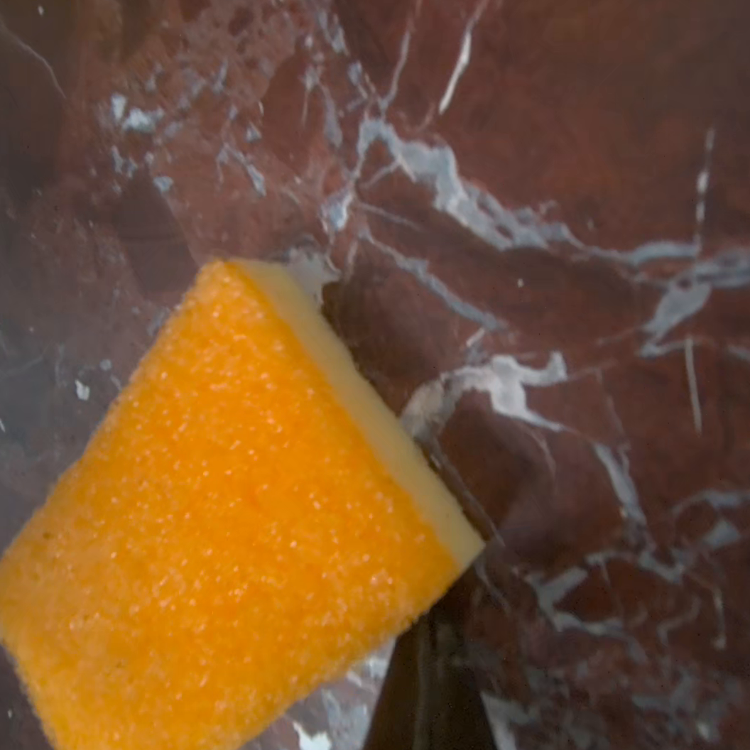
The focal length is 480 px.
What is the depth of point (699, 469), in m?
0.079
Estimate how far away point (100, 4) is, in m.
0.126
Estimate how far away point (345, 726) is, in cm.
10.8
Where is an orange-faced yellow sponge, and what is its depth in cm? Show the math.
Pixel: (248, 535)
Edge pixels: (103, 419), (302, 695)
Apparent span = √((302 - 103)² + (695 - 419)²) = 340 px
Physical span ≈ 6.8 cm
Distance = focal length · physical span / apparent span = 480 · 6.8 / 340 = 9.6 cm
